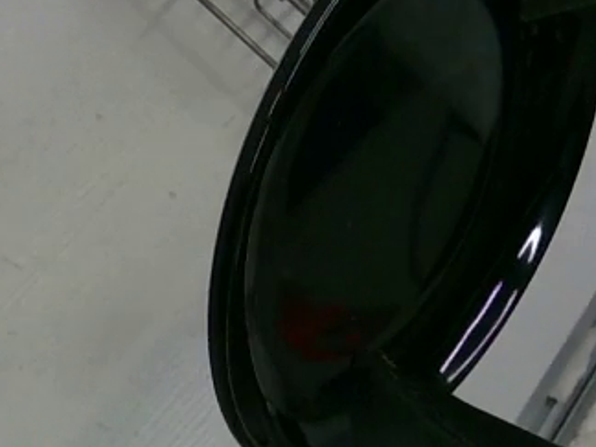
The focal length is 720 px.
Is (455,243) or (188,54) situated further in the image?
(188,54)

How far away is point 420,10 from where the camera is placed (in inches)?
6.53

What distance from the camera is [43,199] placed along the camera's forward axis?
1.312 ft

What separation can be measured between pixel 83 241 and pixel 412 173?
0.846 ft

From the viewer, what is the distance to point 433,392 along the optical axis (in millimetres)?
118

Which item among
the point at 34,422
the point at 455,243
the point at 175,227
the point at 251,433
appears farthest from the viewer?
the point at 175,227

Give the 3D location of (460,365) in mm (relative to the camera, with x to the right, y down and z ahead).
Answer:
(48, 43, 223)

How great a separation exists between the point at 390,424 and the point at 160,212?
32.1cm

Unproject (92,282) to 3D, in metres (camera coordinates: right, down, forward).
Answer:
(-0.118, 0.034, 0.400)

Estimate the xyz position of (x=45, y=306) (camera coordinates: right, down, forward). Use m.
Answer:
(-0.142, 0.046, 0.387)

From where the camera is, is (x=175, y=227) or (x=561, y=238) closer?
(x=175, y=227)

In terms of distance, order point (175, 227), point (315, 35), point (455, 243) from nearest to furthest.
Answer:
point (315, 35) < point (455, 243) < point (175, 227)

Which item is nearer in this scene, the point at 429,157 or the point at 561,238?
the point at 429,157

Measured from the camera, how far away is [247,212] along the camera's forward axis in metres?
0.130

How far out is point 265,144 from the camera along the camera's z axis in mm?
126

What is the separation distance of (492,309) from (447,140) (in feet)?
0.188

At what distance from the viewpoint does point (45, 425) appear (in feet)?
1.219

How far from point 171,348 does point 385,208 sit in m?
0.249

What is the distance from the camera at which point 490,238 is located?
0.229 metres

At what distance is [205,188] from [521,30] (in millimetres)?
269

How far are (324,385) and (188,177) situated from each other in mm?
273

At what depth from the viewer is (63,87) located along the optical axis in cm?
42.0

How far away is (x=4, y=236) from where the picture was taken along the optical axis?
0.386 metres
